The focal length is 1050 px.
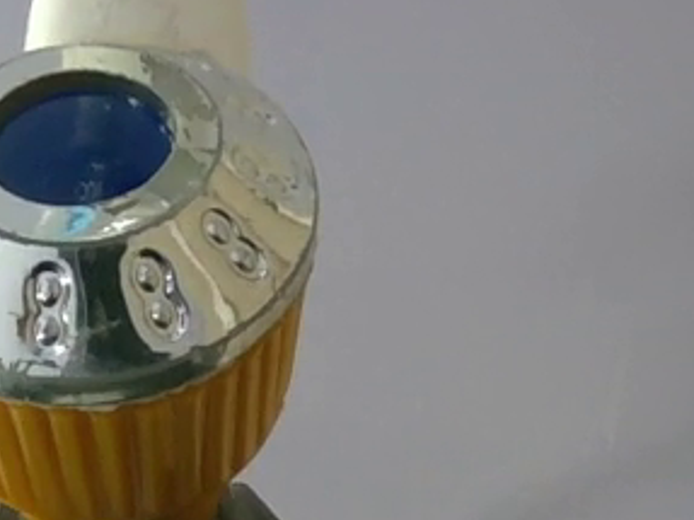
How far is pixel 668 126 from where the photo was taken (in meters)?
0.755

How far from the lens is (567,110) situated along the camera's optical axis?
0.752 meters

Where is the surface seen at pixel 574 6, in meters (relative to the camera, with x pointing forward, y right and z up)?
(0.774, 0.146, 0.167)

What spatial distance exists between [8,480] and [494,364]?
2.051 feet

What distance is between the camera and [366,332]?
69.9 centimetres

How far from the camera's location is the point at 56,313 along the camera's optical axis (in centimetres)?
7.8

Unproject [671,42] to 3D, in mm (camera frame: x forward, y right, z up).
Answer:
(772, 207, 140)

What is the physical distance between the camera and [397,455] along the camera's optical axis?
2.224 ft

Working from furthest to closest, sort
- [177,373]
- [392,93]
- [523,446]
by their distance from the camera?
[392,93], [523,446], [177,373]

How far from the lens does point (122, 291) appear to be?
0.080 metres

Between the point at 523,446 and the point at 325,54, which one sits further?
the point at 325,54

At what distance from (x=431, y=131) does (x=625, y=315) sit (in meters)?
0.172

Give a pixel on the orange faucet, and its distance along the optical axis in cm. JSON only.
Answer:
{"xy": [90, 286], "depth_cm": 7.9}

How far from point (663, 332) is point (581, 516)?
129 millimetres

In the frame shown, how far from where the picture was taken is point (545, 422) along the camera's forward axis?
2.271ft

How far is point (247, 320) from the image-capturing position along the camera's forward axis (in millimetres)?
85

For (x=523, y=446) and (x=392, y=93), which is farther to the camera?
(x=392, y=93)
